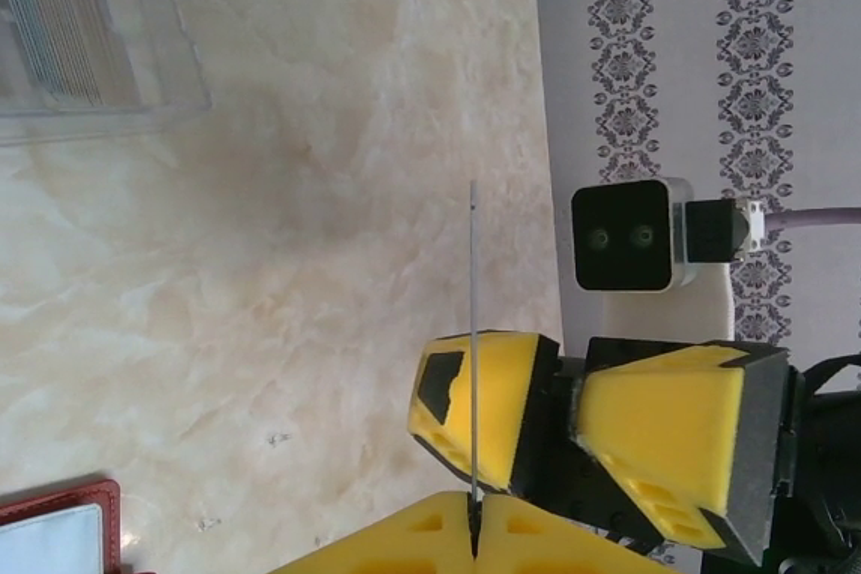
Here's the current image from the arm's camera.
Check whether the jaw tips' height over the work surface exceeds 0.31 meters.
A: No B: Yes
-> A
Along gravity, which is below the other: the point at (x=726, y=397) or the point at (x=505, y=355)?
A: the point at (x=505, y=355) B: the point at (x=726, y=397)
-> A
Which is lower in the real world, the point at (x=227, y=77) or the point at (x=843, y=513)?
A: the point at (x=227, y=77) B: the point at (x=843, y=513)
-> A
